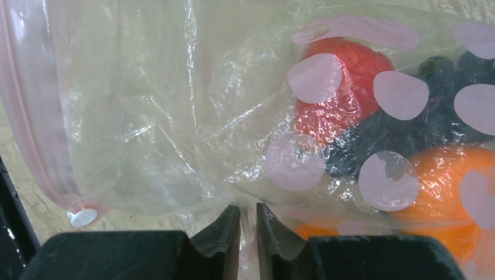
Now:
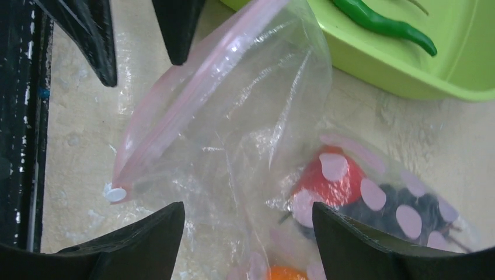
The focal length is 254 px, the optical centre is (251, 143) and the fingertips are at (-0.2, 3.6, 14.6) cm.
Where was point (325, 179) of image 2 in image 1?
[307, 103]
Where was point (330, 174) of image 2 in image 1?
[312, 93]
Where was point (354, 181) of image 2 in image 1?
[359, 87]
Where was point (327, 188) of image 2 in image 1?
[315, 116]
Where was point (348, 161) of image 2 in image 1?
[342, 56]
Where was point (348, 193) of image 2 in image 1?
[353, 111]
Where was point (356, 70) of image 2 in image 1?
out of view
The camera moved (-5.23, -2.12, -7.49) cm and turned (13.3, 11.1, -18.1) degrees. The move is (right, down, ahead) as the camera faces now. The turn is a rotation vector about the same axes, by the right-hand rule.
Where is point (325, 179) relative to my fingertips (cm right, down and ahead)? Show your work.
Same point in image 1: (307, 103)
Lens distortion: small
With the camera's turn undone = (307, 103) rotated by (-13.3, -11.1, 18.1) degrees = (258, 173)
Parallax in x = 258 - 325 = -67 px
Pixels from centre = 258 - 251 = 7 px
Depth = (focal length · move right - pixels from centre · move ahead) / parallax = (254 · (-5.23) - 7 · (-7.49)) / (-67) = (-1328.42 - (-52.43)) / (-67) = -1275.99 / (-67) = 19.0 cm
Right of the camera = (x - centre x) · depth / focal length = (325 - 251) · 19.0 / 254 = 5.5 cm
Down from the camera = (y - centre y) · depth / focal length = (179 - 143) · 19.0 / 254 = 2.7 cm
From the fingertips = (right, down, depth) - fingertips = (5.5, 2.7, 19.0) - (-0.2, 3.6, 14.6) = (5.7, -0.9, 4.4) cm
Would the fingertips close on that exact spot? no
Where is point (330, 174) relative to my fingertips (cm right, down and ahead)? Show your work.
Same point in image 1: (312, 93)
Lens distortion: small
With the camera's turn undone = (312, 93) rotated by (-13.3, -11.1, 18.1) degrees = (265, 165)
Parallax in x = 265 - 330 = -65 px
Pixels from centre = 265 - 251 = 14 px
Depth = (focal length · move right - pixels from centre · move ahead) / parallax = (254 · (-5.23) - 14 · (-7.49)) / (-65) = (-1328.42 - (-104.86)) / (-65) = -1223.56 / (-65) = 18.8 cm
Right of the camera = (x - centre x) · depth / focal length = (330 - 251) · 18.8 / 254 = 5.8 cm
Down from the camera = (y - centre y) · depth / focal length = (174 - 143) · 18.8 / 254 = 2.3 cm
From the fingertips = (right, down, depth) - fingertips = (5.8, 2.3, 18.8) - (-0.2, 3.6, 14.6) = (6.0, -1.3, 4.2) cm
Would the fingertips close on that exact spot? no
